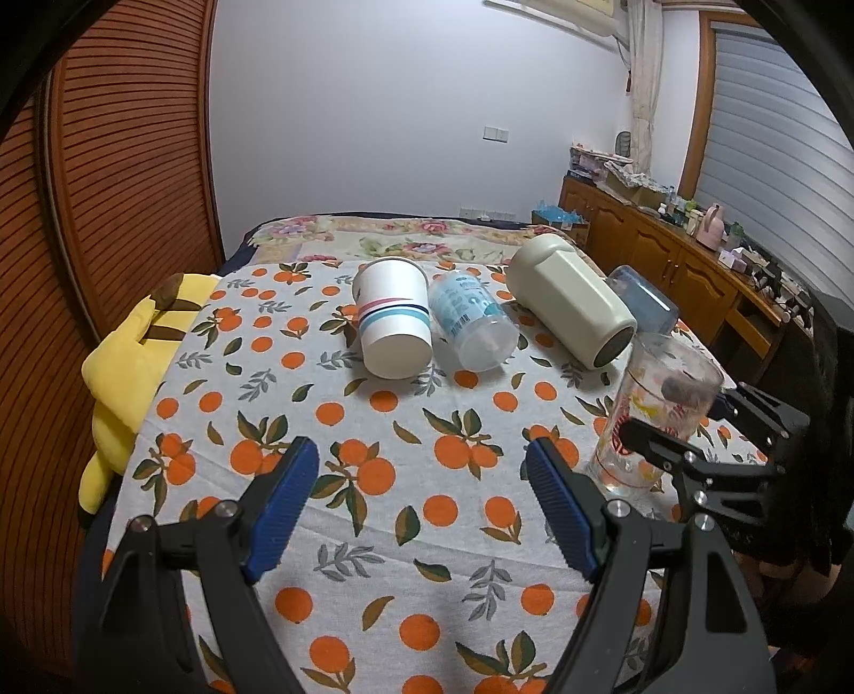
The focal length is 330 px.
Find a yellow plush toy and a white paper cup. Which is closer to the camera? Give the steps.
Yellow plush toy: at (155, 321), depth ≈ 40.6 cm
White paper cup: at (389, 290), depth ≈ 25.2 cm
Compare the depths: 25.2 < 40.6
Closer to the camera: white paper cup
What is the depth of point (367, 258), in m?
1.026
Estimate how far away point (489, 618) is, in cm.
13.2
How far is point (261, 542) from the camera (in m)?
0.066
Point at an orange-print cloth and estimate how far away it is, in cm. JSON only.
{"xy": [422, 572], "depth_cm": 15.1}
